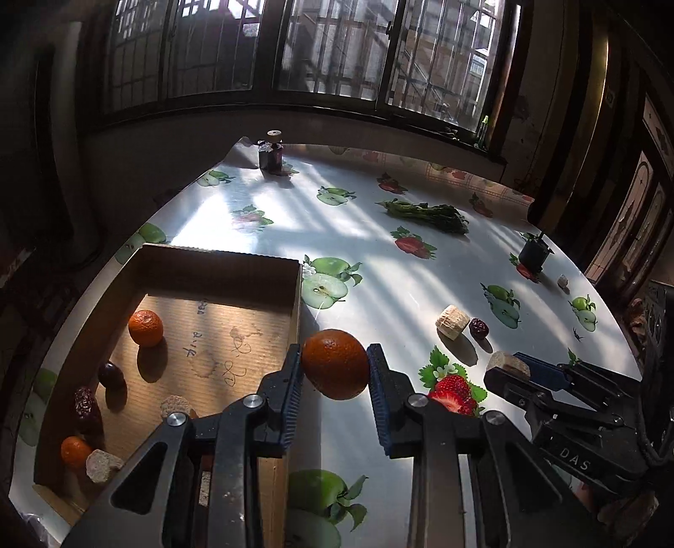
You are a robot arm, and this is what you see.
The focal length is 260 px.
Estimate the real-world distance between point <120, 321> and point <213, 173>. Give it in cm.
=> Approximately 40.1 cm.
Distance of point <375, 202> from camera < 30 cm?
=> No.
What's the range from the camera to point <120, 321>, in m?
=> Looks like 0.205 m.
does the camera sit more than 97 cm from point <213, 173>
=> No.
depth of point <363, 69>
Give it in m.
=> Maybe 0.987 m.
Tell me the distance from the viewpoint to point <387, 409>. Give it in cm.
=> I'd say 7.8 cm.
